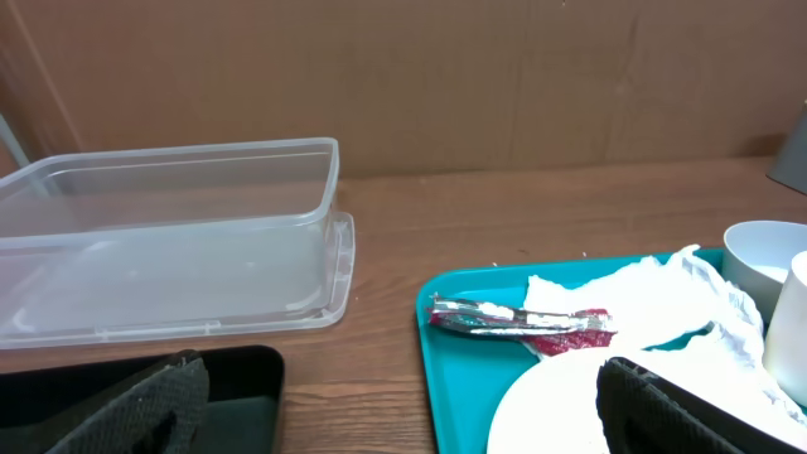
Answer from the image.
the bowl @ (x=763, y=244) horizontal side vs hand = right
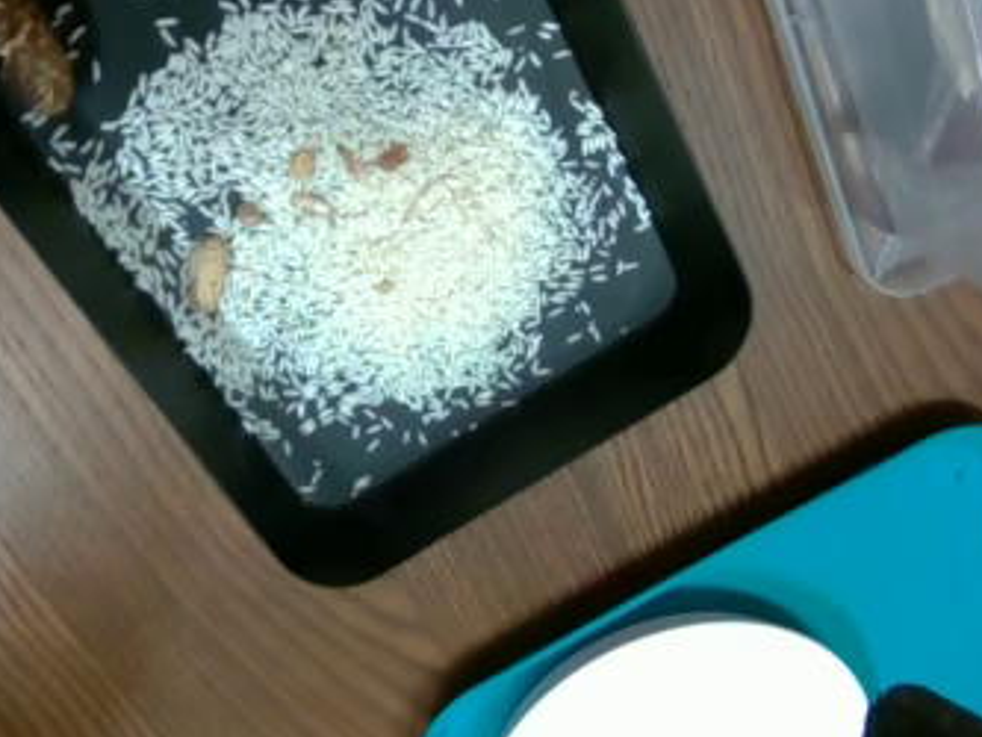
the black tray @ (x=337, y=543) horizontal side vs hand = left
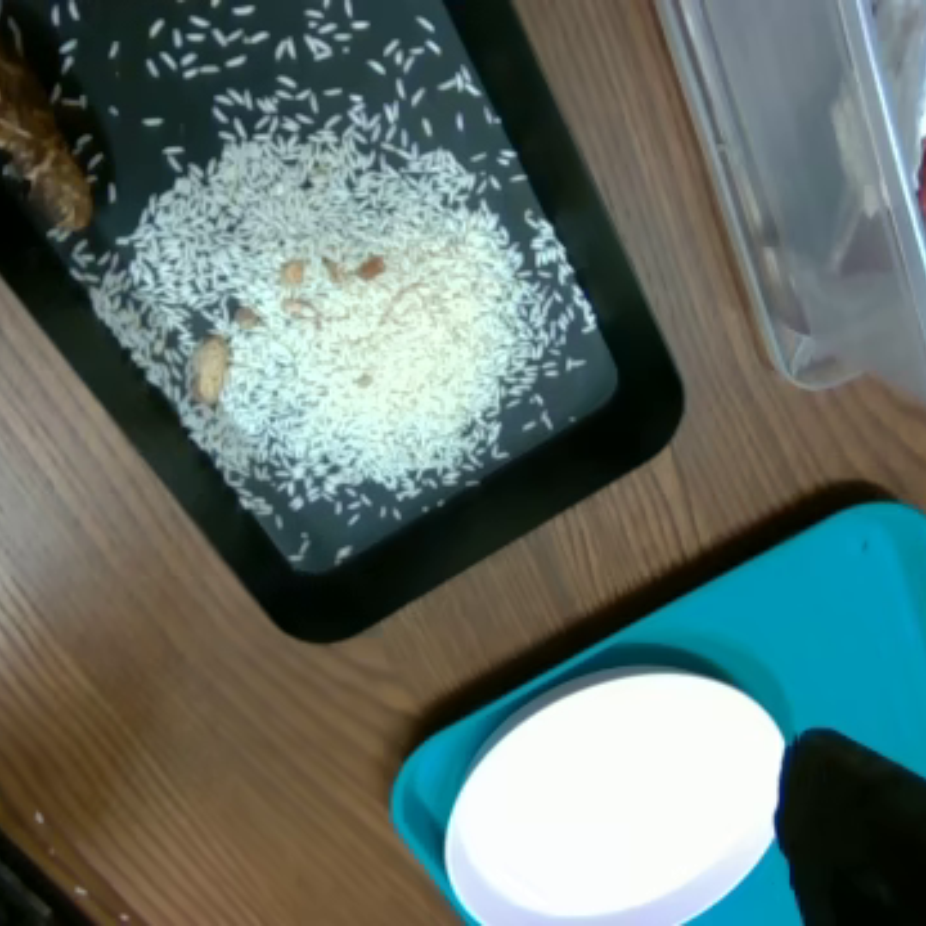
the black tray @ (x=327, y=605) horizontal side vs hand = left
